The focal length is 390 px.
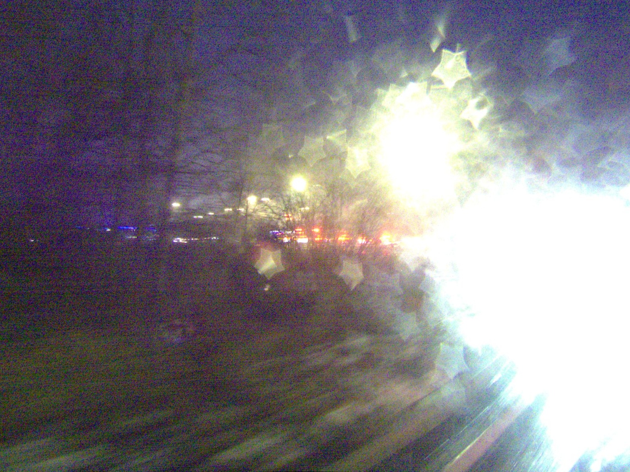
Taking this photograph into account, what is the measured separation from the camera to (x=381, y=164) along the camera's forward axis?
12201 millimetres

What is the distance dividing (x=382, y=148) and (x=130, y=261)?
27.9ft

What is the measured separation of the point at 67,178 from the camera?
17.8 feet

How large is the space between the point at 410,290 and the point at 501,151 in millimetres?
3300

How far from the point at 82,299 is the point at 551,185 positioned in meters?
59.7

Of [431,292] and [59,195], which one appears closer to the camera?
[59,195]

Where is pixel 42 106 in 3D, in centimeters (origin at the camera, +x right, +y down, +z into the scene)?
(-291, -133, 408)

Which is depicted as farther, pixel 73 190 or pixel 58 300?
pixel 73 190

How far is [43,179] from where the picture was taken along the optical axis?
510 centimetres

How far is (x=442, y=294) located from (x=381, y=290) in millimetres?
1293

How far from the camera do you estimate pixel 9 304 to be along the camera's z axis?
4372mm

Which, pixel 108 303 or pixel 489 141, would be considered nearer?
pixel 489 141

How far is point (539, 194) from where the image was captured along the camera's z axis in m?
52.3

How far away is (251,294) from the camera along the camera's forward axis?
806 centimetres

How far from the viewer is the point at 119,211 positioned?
5.42 meters

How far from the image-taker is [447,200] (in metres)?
71.4

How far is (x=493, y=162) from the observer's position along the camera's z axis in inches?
293

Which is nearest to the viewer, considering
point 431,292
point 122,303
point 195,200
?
point 431,292

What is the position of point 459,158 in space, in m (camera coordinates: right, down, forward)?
(2.84, -1.47, 7.74)

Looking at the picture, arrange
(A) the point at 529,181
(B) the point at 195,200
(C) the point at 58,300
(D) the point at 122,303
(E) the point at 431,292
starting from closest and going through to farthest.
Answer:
(C) the point at 58,300
(E) the point at 431,292
(B) the point at 195,200
(D) the point at 122,303
(A) the point at 529,181

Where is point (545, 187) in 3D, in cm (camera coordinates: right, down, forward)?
(3098, -635, 5334)

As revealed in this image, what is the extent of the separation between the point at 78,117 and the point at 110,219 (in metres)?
1.47

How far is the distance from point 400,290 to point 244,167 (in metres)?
3.97
